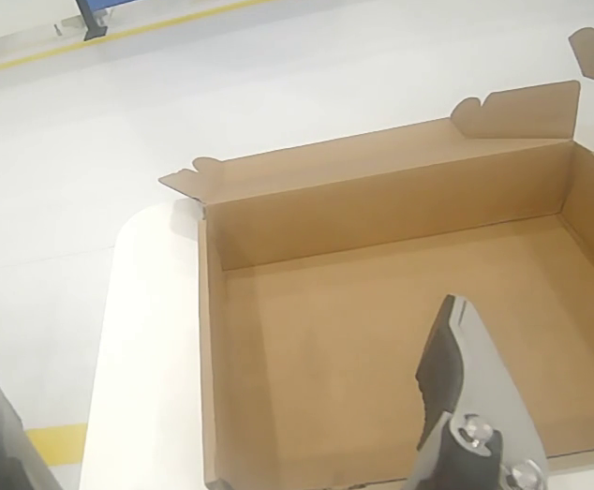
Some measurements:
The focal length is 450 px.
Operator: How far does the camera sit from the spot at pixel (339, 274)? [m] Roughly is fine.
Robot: 0.40
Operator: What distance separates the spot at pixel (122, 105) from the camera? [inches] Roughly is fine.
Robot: 85
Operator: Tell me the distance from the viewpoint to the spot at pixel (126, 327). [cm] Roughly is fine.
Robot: 38
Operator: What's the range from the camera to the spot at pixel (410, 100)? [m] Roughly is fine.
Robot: 1.89
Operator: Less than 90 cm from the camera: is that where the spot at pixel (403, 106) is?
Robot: No
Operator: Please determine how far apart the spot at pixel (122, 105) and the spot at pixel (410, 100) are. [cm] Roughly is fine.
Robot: 133
